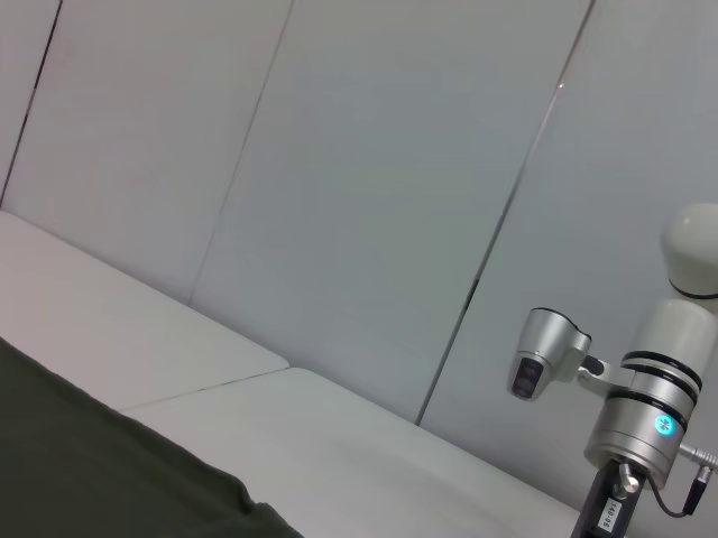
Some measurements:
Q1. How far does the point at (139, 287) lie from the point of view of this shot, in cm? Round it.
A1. I'd say 102 cm.

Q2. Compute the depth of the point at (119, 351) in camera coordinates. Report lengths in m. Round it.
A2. Looks like 0.76 m.

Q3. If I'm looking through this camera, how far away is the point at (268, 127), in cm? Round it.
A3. I'd say 97 cm.

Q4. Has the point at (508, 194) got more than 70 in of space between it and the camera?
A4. no

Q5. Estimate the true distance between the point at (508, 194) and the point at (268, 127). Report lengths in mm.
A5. 352 mm or so.

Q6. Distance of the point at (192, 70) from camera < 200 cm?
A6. yes

